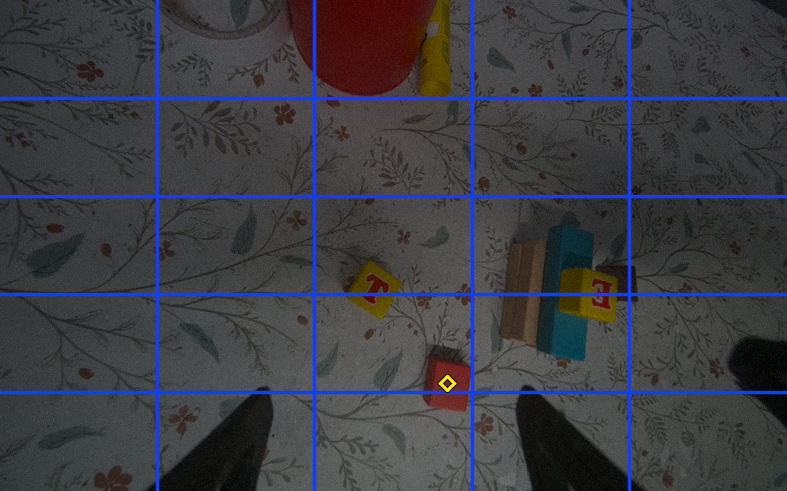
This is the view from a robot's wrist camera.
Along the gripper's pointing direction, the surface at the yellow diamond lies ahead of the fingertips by 8 centimetres.
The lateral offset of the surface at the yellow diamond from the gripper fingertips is 4 centimetres right.
